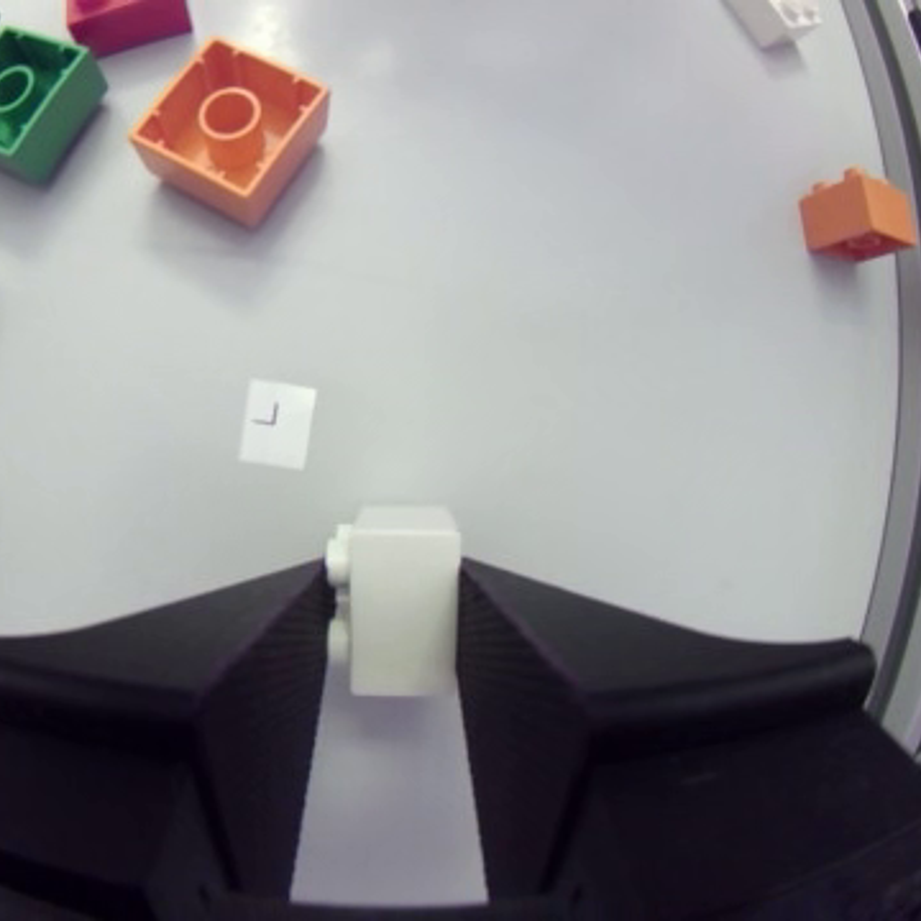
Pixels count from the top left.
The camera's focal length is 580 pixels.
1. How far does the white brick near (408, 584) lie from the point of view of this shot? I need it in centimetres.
9.2 centimetres.
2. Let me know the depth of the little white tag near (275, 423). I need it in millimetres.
128 millimetres.
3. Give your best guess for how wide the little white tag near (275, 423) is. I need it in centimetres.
1.5 centimetres.
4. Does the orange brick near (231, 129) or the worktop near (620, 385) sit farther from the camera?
The worktop.
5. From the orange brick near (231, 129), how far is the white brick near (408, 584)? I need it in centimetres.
10.3 centimetres.
